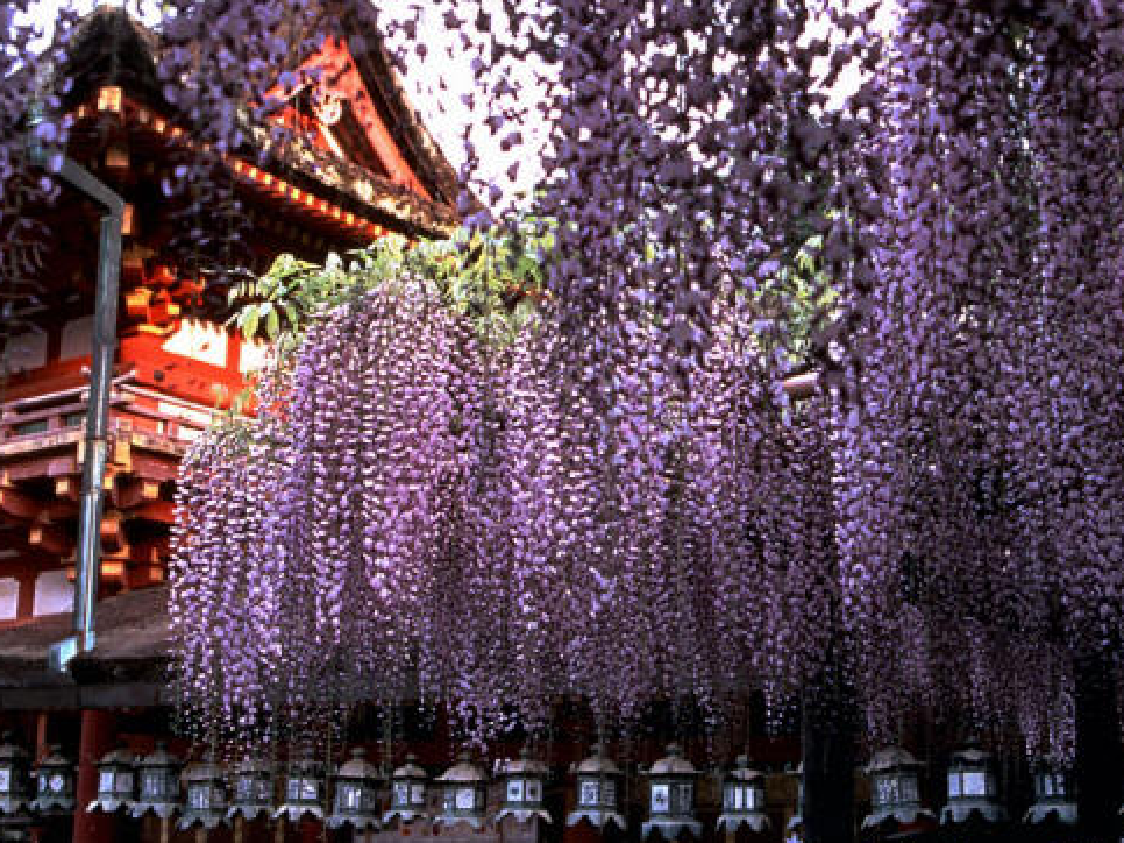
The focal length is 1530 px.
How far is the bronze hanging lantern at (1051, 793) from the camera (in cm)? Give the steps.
Endpoints: (1051, 762), (1051, 821)
Physical span ≈ 31.9 cm
Apparent span = 821 − 762 = 59 px
Distance = focal length × physical span / apparent span = 1530 × 31.9 / 59 = 827.2 cm
